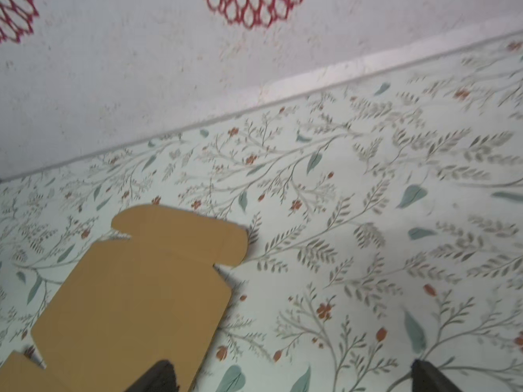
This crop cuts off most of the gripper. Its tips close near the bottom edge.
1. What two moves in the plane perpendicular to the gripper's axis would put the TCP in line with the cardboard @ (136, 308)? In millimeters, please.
left by 177 and down by 117
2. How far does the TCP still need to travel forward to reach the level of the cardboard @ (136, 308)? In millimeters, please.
159
